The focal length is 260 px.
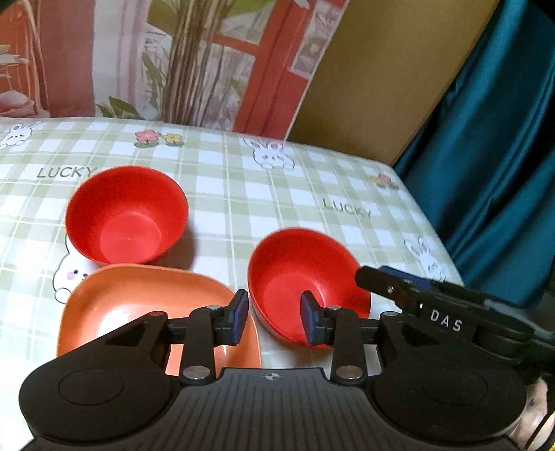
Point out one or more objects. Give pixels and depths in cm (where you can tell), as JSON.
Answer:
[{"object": "printed backdrop", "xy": [173, 58], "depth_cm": 31.7}, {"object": "orange plate", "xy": [148, 305], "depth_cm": 18.7}, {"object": "teal curtain", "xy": [492, 155]}, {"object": "brown board", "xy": [374, 76], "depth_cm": 39.2}]

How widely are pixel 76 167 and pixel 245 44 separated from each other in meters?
0.294

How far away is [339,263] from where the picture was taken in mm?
248

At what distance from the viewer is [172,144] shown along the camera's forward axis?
337mm

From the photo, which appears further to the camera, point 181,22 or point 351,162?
point 351,162

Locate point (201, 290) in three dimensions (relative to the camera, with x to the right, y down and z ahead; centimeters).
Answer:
(-5.6, 4.5, 19.7)

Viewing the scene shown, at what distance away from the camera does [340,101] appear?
1.419 feet

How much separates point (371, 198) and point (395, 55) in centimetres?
27.5

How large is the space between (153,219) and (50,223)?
0.395ft

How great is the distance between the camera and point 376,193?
0.445 metres

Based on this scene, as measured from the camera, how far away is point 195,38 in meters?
0.297

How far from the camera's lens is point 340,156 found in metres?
0.491

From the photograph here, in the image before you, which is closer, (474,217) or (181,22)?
(181,22)

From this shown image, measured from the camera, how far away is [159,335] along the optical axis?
0.252 feet

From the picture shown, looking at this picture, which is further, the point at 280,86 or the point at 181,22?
the point at 280,86

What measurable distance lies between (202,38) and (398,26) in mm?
325

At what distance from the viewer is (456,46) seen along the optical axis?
31.8 cm

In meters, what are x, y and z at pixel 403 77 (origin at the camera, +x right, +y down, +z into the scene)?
(0.248, -0.297, 0.392)
